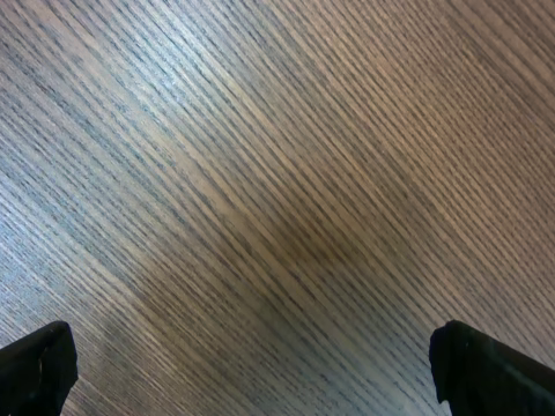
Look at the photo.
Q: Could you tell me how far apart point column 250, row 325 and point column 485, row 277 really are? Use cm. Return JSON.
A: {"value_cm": 8.0}
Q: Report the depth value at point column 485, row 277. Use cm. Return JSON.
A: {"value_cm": 12.9}
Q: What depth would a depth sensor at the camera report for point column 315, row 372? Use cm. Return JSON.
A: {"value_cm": 12.7}
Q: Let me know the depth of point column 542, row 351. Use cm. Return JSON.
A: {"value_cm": 13.3}
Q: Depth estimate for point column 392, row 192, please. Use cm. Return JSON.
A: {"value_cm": 12.3}
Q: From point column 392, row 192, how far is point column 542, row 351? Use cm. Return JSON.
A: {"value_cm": 7.8}
